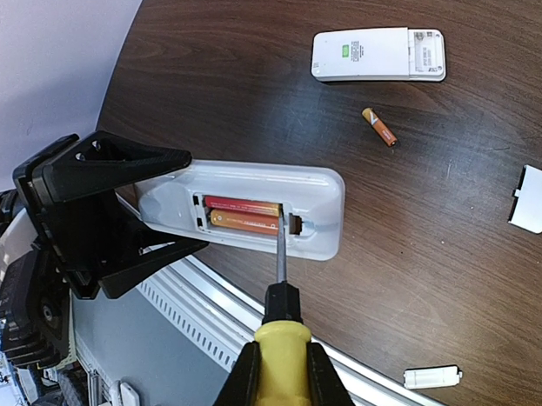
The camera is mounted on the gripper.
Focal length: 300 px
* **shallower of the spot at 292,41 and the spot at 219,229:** The spot at 219,229
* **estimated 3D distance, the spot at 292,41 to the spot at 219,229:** 265 millimeters
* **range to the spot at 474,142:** 223 millimeters
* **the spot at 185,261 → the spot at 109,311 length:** 291 millimeters
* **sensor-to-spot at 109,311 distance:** 530 millimeters
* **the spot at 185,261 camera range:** 406 millimeters
